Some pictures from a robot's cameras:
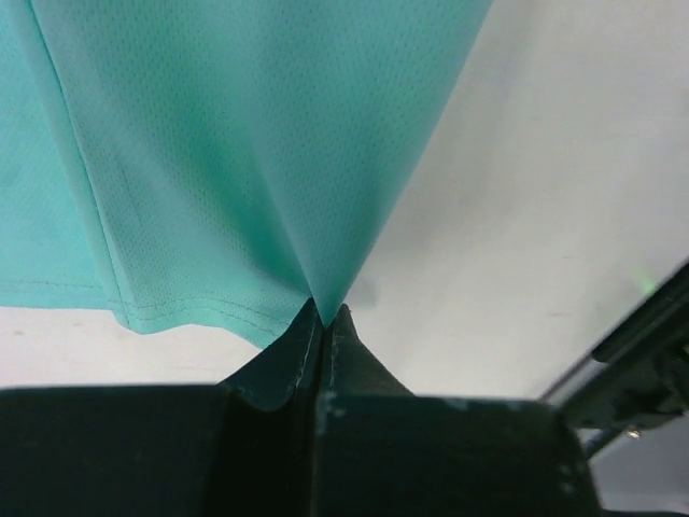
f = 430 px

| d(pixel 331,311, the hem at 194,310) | 7.7 centimeters. |
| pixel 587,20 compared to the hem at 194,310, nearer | Pixel 587,20. |
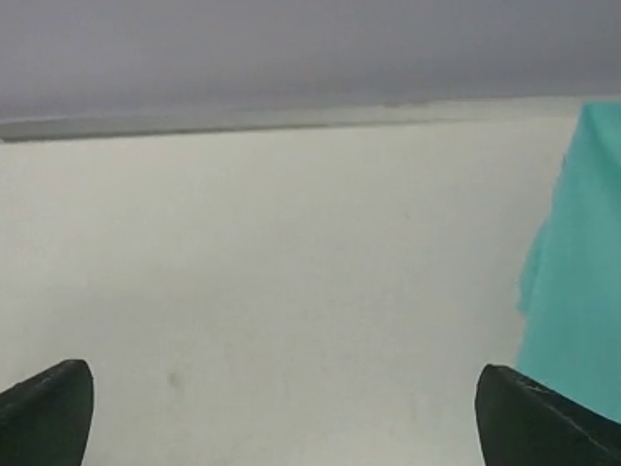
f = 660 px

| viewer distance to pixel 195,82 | 66.8 centimeters. |
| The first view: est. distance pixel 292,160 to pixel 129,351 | 13.8 centimeters. |
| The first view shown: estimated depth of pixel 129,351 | 20.3 centimeters. |
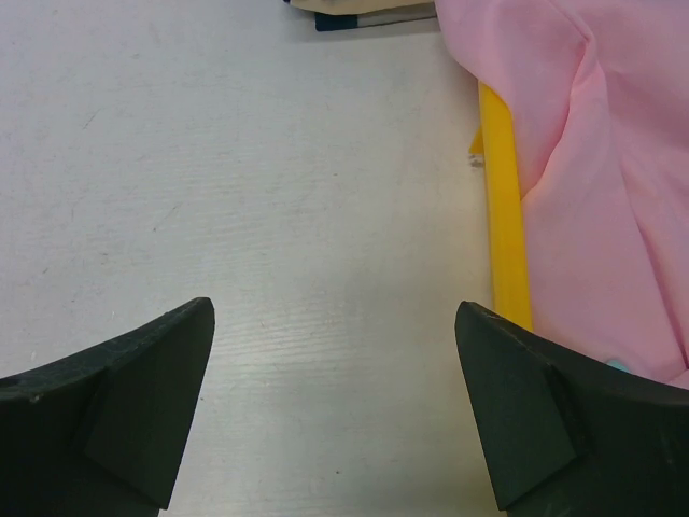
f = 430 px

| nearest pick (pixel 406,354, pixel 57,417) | Pixel 57,417. |
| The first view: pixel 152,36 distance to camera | 10.4 centimeters. |
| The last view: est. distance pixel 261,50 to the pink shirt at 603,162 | 23.4 centimeters. |
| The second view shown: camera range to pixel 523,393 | 12.1 centimeters. |
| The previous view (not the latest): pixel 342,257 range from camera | 56.1 centimeters. |
